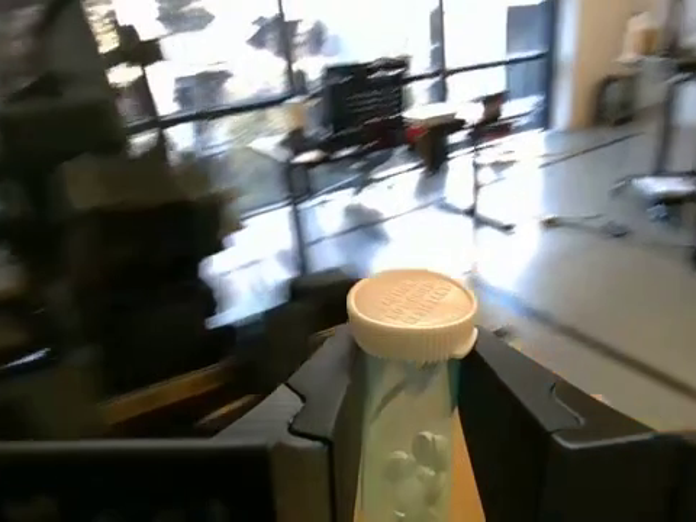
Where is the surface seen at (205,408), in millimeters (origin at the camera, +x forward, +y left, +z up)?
(174, 52, -54)

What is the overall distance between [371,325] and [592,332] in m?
2.270

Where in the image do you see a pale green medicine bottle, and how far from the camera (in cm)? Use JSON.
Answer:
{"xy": [406, 422], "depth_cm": 9.4}

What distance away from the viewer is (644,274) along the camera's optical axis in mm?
2402

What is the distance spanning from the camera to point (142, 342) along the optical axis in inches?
6.70

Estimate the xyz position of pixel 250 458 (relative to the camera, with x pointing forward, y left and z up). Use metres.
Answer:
(0.035, 0.007, -0.015)

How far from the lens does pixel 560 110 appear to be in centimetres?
473.3

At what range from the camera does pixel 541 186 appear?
3.653 m

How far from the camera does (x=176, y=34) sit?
10.649ft

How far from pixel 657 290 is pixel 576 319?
1.637 ft

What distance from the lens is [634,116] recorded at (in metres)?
4.747

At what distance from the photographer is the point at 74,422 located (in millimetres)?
164

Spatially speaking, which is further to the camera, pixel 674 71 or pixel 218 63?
pixel 218 63

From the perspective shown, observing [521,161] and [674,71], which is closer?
[674,71]

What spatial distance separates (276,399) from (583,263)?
9.347 ft

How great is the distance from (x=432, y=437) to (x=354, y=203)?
374.4cm

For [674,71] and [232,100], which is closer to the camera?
[674,71]

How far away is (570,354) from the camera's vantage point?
6.397 feet

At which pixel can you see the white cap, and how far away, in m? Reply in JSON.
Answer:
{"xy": [412, 312], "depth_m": 0.090}
